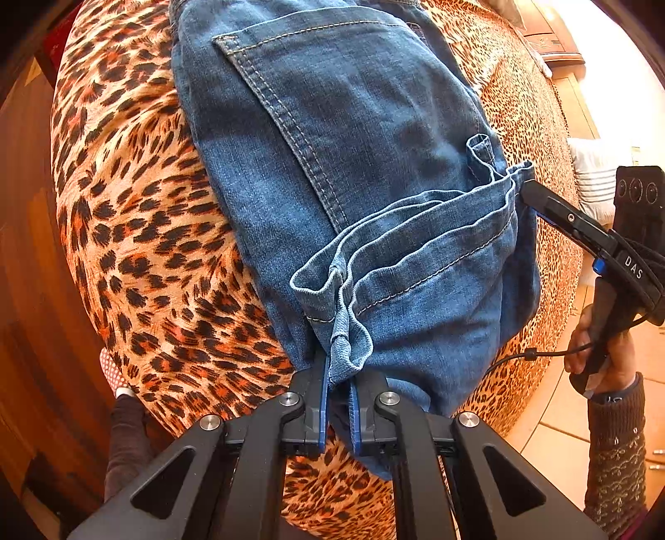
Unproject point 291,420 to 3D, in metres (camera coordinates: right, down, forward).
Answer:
(-0.013, 0.043, 0.070)

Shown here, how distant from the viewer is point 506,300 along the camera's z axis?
0.668 feet

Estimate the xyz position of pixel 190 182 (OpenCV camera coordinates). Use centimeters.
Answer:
(-7.8, -5.3, 11.5)

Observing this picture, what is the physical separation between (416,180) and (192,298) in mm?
159

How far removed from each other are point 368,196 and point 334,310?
0.238 feet

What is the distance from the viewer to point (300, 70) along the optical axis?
0.332 ft

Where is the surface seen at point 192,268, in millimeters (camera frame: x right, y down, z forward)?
(-77, -7, 124)

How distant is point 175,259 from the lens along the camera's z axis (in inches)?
4.65

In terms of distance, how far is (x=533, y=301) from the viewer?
19.3 centimetres

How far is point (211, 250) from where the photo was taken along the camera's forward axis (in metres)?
0.128

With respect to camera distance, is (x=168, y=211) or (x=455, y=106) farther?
(x=455, y=106)

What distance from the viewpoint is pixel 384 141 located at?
5.44 inches

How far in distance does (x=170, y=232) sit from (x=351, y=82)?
0.133 metres

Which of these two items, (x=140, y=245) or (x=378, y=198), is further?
(x=378, y=198)

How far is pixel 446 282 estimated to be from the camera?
0.423ft

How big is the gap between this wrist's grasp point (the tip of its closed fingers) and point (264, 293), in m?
0.048

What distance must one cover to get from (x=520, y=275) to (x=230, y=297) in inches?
9.47

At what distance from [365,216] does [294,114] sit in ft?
0.235

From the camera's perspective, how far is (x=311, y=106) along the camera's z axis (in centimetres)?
11.3

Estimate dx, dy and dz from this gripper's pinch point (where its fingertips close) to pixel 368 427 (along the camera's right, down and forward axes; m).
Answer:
(0.010, 0.008, -0.063)

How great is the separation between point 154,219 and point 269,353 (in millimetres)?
105

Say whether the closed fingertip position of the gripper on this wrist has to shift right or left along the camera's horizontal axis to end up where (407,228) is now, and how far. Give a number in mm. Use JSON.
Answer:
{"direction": "right", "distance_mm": 39}

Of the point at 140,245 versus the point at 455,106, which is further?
the point at 455,106

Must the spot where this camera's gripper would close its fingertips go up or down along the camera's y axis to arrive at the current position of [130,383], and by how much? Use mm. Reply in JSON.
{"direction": "down", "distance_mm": 27}

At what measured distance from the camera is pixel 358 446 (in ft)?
0.211
